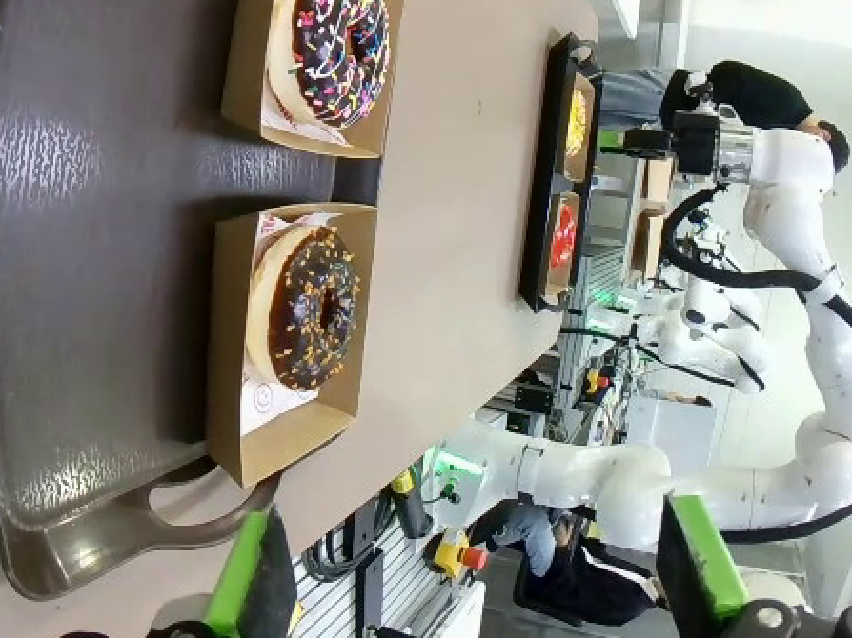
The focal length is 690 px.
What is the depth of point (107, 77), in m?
0.244
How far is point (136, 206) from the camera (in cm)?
27.5
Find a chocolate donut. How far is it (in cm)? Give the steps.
Location: (305, 282)
Endpoints: (294, 389), (312, 226)
Apparent span = √((312 − 294)² + (389 − 226)²) = 164 px
True span ≈ 9.0 cm
Depth = focal length × true span / apparent span = 690 × 9.0 / 164 = 37.9 cm
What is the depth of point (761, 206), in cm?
91.2
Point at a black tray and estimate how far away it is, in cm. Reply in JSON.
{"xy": [111, 162], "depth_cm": 25.7}
